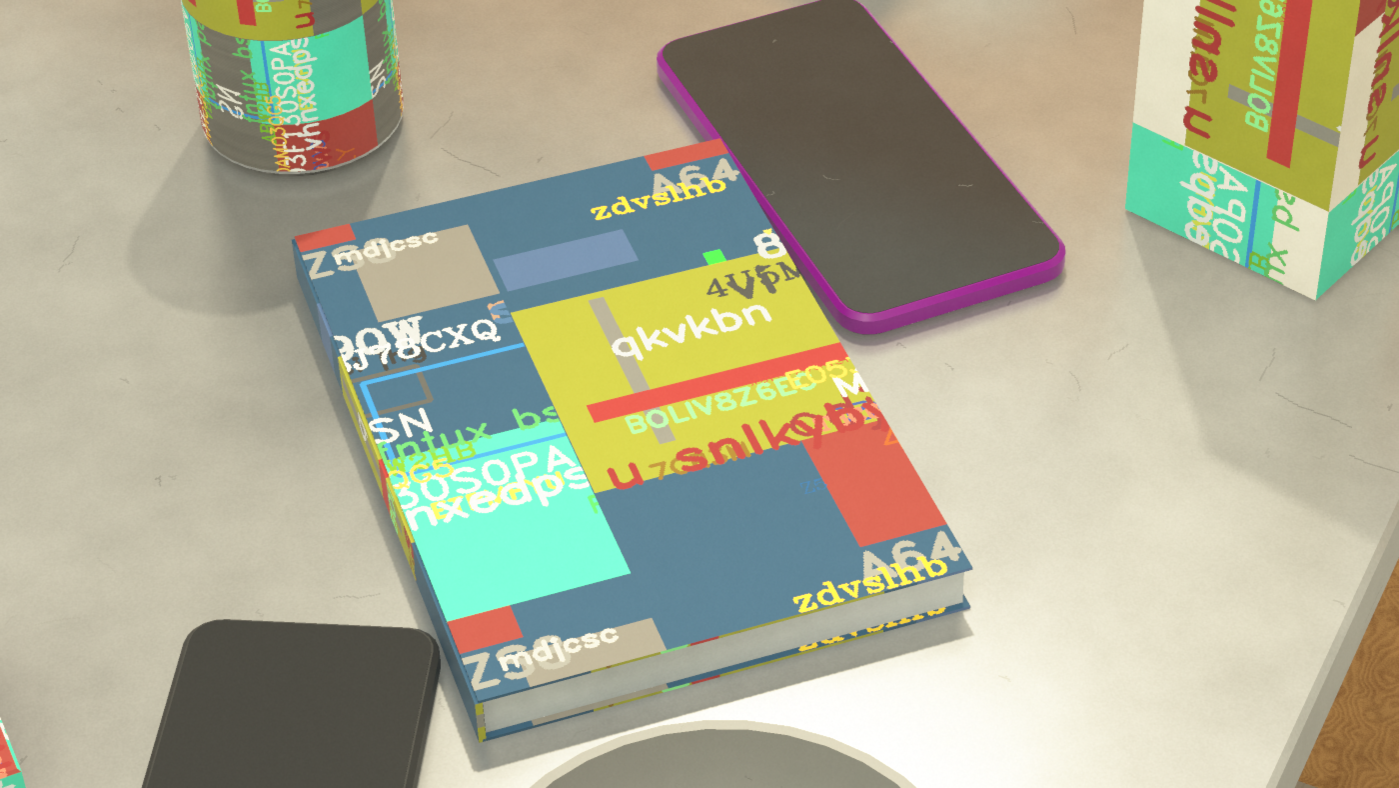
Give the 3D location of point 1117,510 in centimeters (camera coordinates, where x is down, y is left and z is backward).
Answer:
(3.3, -11.7, -84.5)

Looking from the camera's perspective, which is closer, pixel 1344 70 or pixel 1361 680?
pixel 1344 70

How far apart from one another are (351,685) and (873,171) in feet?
0.854

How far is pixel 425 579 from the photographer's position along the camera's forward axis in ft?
2.659

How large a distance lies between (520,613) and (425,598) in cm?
3.5

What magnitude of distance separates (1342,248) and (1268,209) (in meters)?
0.026

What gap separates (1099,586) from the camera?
82.3 cm

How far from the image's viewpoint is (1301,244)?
2.953 feet

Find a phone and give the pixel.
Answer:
[860, 165]

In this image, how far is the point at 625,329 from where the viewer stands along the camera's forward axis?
88.3 centimetres

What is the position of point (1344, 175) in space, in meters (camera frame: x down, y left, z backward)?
(-0.064, -0.189, -0.883)

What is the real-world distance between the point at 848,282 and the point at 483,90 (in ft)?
0.533

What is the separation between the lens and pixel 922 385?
34.85 inches

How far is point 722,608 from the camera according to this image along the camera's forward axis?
798 millimetres

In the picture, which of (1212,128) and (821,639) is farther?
(1212,128)

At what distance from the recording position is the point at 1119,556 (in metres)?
0.831

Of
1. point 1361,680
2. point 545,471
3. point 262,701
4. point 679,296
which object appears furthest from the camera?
point 1361,680

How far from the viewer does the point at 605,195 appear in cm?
93.0
